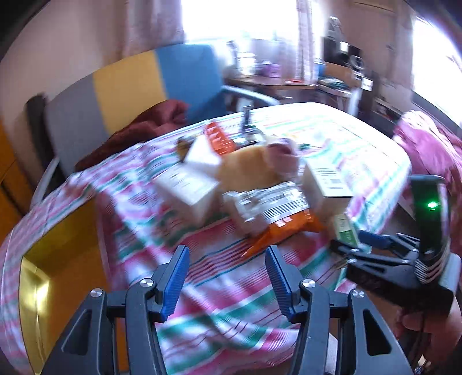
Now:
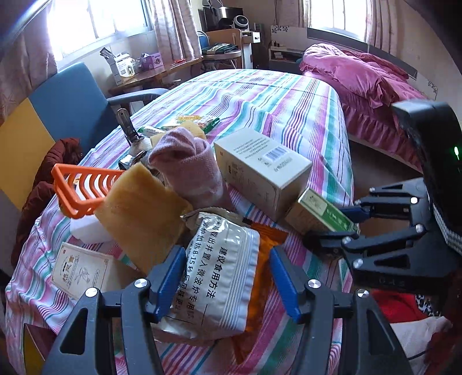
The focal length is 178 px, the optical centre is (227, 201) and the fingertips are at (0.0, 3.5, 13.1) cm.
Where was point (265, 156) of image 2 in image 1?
[328, 179]
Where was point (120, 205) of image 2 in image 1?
[240, 160]
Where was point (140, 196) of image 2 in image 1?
[253, 162]
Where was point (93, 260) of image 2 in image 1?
[201, 180]
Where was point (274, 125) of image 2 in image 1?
[344, 165]
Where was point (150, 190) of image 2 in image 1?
[260, 161]
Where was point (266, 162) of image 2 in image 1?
[326, 182]
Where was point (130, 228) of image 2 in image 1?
[239, 173]
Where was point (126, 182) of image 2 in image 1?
[249, 151]
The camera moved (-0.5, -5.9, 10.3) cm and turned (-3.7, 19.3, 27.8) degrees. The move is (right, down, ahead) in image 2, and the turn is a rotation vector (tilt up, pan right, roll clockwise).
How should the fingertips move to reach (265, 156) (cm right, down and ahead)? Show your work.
Same point in image 1: (328, 179)
Lens distortion: too large to triangulate
Estimated depth ≈ 16.2 cm
Right of the camera ≈ 3.6 cm
Down from the camera ≈ -4.2 cm
From the fingertips = (right, down, depth) - fingertips = (3.6, -4.2, 16.2) - (0.0, 3.5, 13.1) = (3.6, -7.7, 3.1) cm
Would closing now pinch that exact spot? no
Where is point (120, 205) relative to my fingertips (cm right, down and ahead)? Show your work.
Same point in image 1: (240, 160)
Lens distortion: large, but it has little effect on this depth
Corrected for the turn = (240, 160) rotated by (3.7, -19.3, -27.8) degrees = (155, 159)
Parallax in y = 159 - 205 = -46 px
Pixels from centre = 159 - 201 = -42 px
Depth = (focal length × move down - pixels from centre × move ahead) / parallax = (178 × (-5.9) - (-42) × 10.3) / (-46) = (-1050.2 - (-432.6)) / (-46) = -617.6 / (-46) = 13.4 cm
Right of the camera ≈ -9.2 cm
Down from the camera ≈ 0.4 cm
From the fingertips = (right, down, depth) - fingertips = (-9.2, 0.4, 13.4) - (0.0, 3.5, 13.1) = (-9.2, -3.1, 0.3) cm
Would closing now pinch that exact spot? no
